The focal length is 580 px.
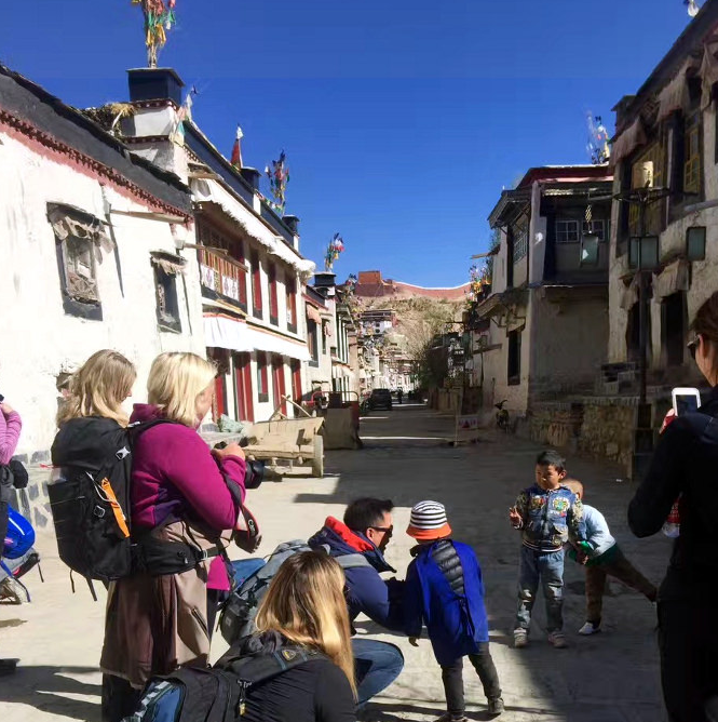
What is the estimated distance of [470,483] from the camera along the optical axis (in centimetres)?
971

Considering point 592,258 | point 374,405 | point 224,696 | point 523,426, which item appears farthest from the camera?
point 374,405

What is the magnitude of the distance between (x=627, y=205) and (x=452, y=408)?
20394 mm

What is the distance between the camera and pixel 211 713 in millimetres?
1542

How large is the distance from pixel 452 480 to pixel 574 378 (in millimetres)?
9617

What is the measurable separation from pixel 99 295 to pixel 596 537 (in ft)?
23.6

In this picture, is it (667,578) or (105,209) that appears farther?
(105,209)

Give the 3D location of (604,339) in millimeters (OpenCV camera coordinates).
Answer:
(7636, -655, 18060)

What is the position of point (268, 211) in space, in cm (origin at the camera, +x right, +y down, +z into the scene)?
(-301, -496, 1933)

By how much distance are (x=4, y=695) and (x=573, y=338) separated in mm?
17485

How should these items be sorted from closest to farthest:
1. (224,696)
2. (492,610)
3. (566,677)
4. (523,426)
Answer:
(224,696), (566,677), (492,610), (523,426)

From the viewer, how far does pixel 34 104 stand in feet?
23.6

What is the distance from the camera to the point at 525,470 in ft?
36.1

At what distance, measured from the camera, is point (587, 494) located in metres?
8.26

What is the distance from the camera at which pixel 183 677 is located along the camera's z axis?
1611mm

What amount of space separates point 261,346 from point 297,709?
1399 cm

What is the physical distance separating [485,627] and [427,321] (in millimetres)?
73798

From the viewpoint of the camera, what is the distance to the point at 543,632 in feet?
12.7

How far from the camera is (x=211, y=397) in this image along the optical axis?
2529mm

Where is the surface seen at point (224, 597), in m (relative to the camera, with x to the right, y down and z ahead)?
(-0.59, 1.04, 2.58)

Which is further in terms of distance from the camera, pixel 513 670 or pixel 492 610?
pixel 492 610

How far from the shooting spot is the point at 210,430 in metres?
11.7

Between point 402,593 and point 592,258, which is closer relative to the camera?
point 402,593
